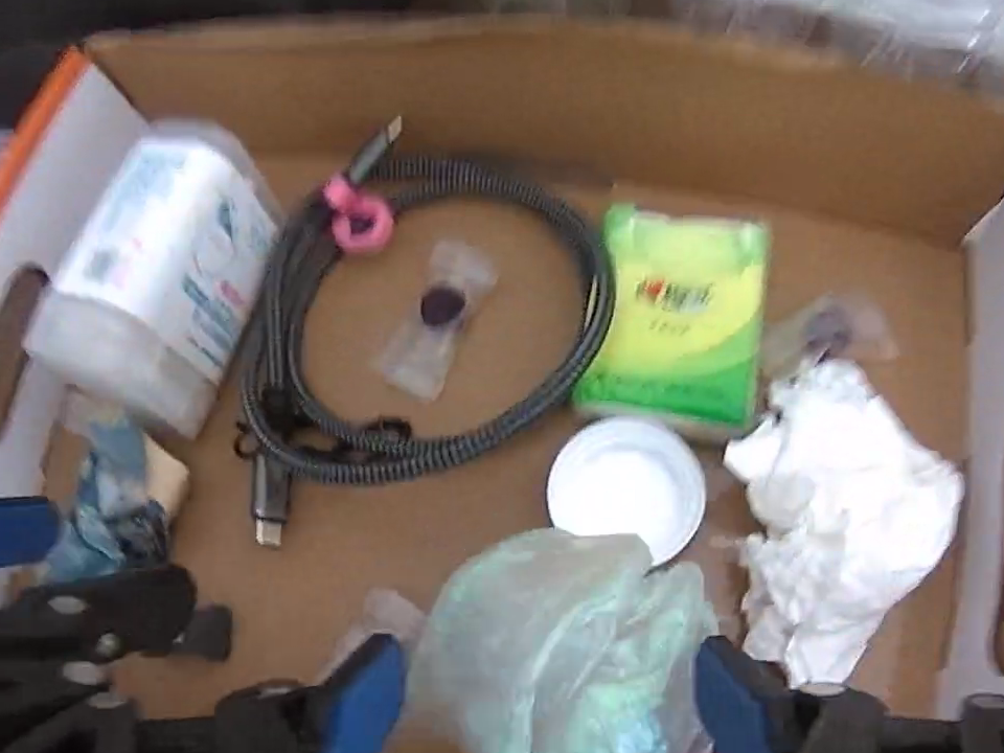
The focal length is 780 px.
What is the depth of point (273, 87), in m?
0.231
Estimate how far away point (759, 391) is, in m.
0.216
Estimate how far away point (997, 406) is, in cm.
20.0
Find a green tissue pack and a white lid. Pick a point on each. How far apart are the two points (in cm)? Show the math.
Green tissue pack: at (679, 321), depth ~ 21.4 cm
White lid: at (628, 495), depth ~ 20.7 cm
Difference across the image ~ 5.1 cm
Depth difference = 21.4 - 20.7 = 0.7 cm
Straight-line distance = sqrt(difference across the image**2 + depth difference**2) = sqrt(5.1**2 + 0.7**2) = 5.1 cm
